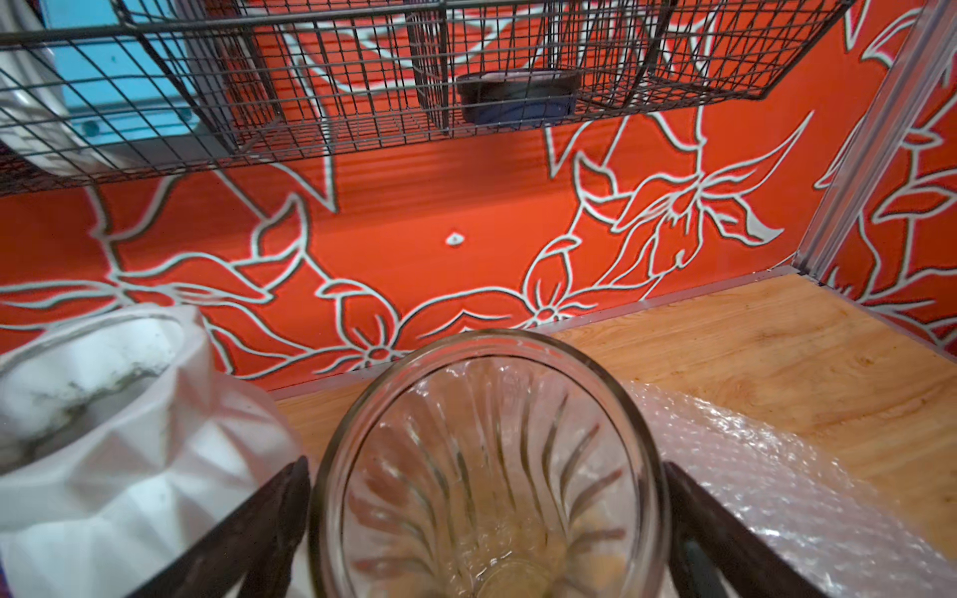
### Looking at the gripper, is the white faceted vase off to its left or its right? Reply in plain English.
The answer is left.

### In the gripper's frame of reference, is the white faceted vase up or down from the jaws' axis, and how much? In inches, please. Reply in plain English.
A correction of 0.5 inches up.

